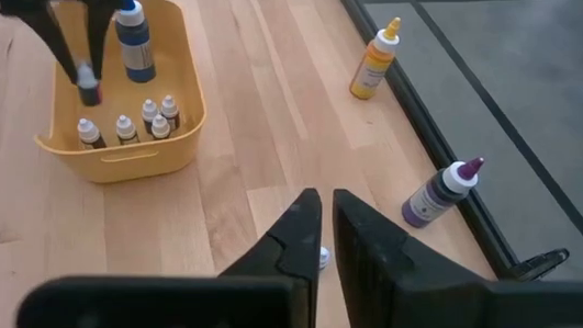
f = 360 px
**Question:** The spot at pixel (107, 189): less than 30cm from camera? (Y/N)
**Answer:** N

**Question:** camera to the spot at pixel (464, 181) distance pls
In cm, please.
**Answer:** Maybe 32.6cm.

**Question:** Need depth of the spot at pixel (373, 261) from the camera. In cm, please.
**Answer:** About 6.9cm.

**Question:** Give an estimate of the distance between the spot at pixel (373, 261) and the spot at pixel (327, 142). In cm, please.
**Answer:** That's roughly 37.6cm.

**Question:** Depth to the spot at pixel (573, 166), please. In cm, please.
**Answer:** 167.7cm.

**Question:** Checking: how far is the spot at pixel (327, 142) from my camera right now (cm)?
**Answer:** Roughly 44.1cm from the viewpoint.

